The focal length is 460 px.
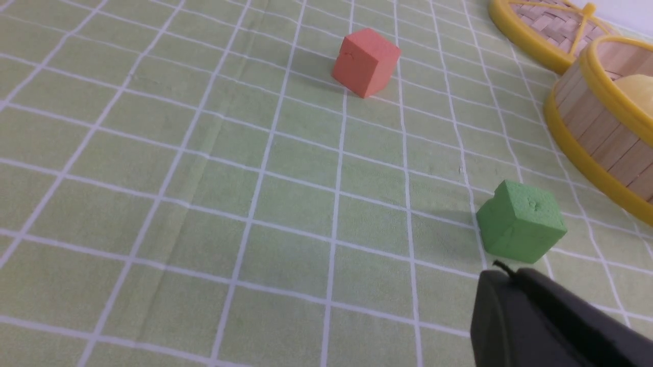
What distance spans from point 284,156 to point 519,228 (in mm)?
148

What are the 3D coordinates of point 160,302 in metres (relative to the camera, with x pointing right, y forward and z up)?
(-0.074, 0.203, -0.050)

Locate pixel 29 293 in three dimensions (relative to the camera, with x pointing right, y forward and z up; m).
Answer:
(-0.123, 0.190, -0.043)

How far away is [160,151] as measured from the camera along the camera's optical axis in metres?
0.263

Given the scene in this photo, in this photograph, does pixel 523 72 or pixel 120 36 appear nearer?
pixel 120 36

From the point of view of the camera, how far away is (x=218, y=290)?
21.5 centimetres

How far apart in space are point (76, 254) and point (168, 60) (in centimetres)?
16.5

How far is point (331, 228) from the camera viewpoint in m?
0.263

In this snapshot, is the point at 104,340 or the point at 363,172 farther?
the point at 363,172

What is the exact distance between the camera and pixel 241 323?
8.16 inches

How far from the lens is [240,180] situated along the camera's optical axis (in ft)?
0.873

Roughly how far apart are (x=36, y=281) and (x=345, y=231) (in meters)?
0.150

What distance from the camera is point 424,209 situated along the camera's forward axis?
29.7 centimetres

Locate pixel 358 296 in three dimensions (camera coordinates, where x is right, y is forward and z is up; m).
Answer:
(0.015, 0.236, -0.055)

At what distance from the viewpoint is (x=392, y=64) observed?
36.7cm

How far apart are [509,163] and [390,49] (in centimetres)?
12.9

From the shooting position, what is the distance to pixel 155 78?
1.000 feet

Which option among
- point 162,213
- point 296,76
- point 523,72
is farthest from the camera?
point 523,72

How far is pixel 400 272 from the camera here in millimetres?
255

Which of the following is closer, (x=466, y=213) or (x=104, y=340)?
(x=104, y=340)

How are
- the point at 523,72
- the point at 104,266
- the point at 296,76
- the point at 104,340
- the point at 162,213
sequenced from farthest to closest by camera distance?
the point at 523,72, the point at 296,76, the point at 162,213, the point at 104,266, the point at 104,340

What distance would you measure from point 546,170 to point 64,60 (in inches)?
14.07

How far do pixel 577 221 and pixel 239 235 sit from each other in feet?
0.817
